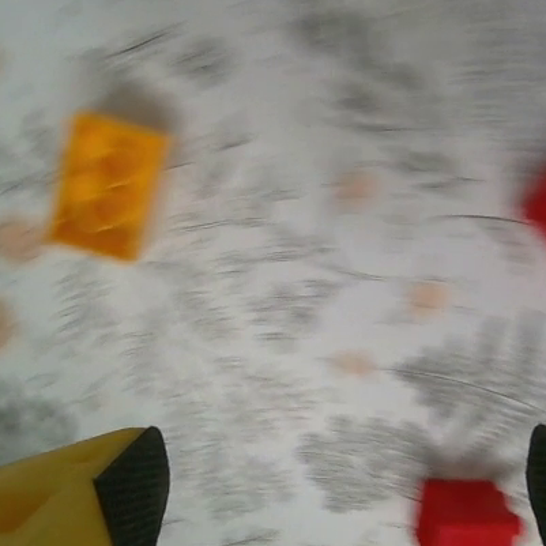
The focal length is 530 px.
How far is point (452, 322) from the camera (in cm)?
23.7
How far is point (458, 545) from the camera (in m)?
0.228
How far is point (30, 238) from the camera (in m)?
0.206
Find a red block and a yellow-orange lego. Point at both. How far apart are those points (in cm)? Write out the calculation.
Red block: pixel (466, 527), depth ~ 22.7 cm
Yellow-orange lego: pixel (112, 164), depth ~ 18.4 cm
Difference across the image ~ 20.0 cm
Depth difference = 22.7 - 18.4 = 4.3 cm
Total distance = sqrt(difference across the image**2 + depth difference**2) = sqrt(20.0**2 + 4.3**2) = 20.5 cm
